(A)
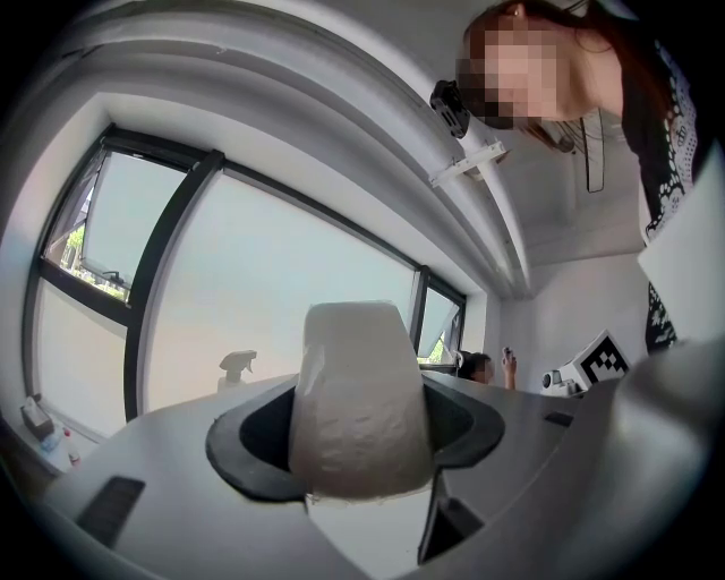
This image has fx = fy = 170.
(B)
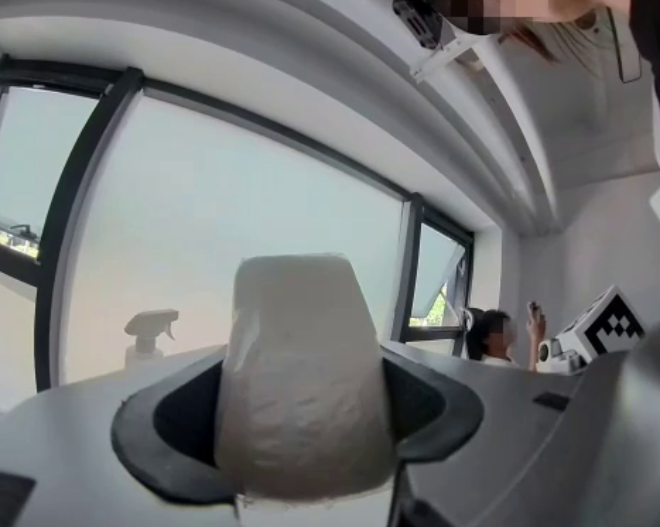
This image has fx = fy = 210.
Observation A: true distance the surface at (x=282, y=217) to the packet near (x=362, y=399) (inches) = 41
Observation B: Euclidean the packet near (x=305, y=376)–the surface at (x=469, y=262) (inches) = 79
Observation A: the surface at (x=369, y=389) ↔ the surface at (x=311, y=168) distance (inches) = 35
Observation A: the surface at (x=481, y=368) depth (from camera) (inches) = 42
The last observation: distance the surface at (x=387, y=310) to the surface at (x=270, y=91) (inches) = 49
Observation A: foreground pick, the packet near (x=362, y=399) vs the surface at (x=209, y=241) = packet near (x=362, y=399)
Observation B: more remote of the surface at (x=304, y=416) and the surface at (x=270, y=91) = surface at (x=270, y=91)
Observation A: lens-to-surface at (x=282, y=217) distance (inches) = 35
